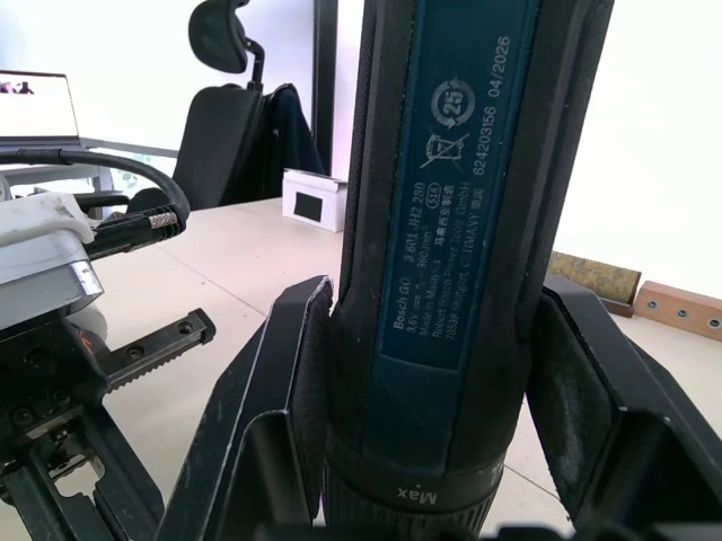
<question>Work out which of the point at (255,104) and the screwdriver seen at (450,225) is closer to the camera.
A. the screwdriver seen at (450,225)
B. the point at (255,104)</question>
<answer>A</answer>
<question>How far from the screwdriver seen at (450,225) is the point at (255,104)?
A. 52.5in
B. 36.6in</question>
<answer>B</answer>
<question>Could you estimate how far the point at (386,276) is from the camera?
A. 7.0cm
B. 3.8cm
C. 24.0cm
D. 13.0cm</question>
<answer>A</answer>
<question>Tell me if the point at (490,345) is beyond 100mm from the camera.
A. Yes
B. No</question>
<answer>B</answer>
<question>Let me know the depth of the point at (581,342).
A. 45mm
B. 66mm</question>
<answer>B</answer>
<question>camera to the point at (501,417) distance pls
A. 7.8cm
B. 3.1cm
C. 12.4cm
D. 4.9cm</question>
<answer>A</answer>
